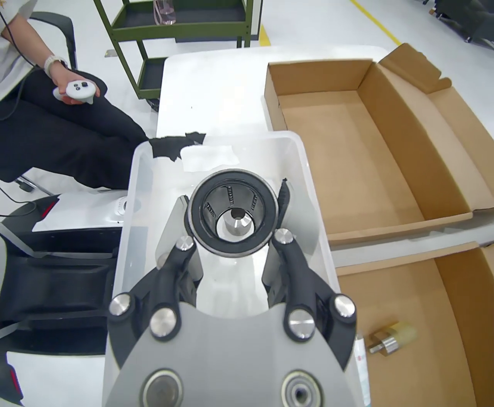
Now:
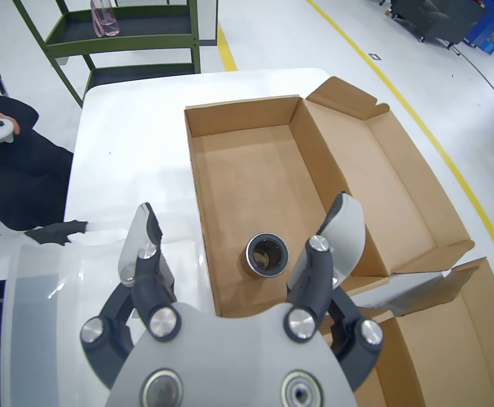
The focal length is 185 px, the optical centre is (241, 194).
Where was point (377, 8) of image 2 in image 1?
[420, 7]
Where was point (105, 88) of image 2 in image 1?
[181, 58]
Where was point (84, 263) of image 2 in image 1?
[174, 193]
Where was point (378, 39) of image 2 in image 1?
[422, 37]
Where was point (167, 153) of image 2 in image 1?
[244, 110]
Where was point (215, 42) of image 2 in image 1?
[256, 37]
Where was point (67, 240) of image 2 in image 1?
[178, 155]
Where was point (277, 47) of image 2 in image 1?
[318, 42]
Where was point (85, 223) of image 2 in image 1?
[204, 136]
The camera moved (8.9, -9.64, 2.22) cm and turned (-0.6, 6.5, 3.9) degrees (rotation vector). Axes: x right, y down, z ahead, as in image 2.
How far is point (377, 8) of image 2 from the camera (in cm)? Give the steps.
In image 1: (420, 7)
Lens distortion: too large to triangulate
Estimated depth ~ 221.2 cm
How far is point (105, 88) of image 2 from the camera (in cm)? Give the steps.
In image 1: (181, 58)
Lens distortion: too large to triangulate
Estimated depth ~ 40.1 cm
